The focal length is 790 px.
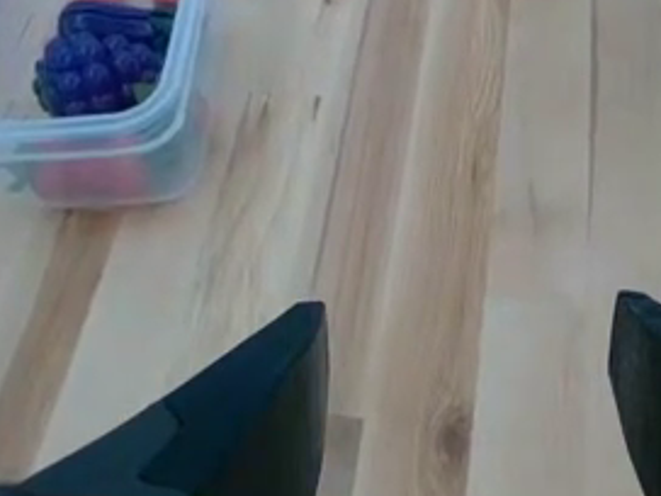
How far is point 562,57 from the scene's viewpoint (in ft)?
1.30

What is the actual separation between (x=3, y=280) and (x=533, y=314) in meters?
0.24

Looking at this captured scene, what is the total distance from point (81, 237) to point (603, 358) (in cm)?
24.6

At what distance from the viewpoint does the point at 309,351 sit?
9.1cm

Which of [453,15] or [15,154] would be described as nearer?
[15,154]

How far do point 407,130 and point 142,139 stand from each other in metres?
0.13

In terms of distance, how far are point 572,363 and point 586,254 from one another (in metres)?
0.05

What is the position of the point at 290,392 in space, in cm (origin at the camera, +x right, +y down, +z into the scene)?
(-0.4, 1.5, 8.4)

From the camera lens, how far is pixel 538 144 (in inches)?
14.74

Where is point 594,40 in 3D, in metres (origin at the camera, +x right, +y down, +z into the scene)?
(0.140, -0.110, 0.401)

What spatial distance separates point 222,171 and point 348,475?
6.34 inches

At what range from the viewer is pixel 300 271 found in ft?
1.19

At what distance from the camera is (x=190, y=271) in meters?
0.37

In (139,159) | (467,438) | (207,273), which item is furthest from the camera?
(207,273)

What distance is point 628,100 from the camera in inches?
14.93

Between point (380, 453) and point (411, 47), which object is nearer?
point (380, 453)

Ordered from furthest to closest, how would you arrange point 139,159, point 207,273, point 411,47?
1. point 411,47
2. point 207,273
3. point 139,159

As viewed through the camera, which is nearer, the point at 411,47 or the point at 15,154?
the point at 15,154

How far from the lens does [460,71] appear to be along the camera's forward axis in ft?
1.32

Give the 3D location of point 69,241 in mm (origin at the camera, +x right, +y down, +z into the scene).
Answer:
(-123, -4, 386)

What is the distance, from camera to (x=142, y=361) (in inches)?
13.85

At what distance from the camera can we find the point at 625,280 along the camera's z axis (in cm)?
33.5

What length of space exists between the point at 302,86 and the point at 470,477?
0.21 m
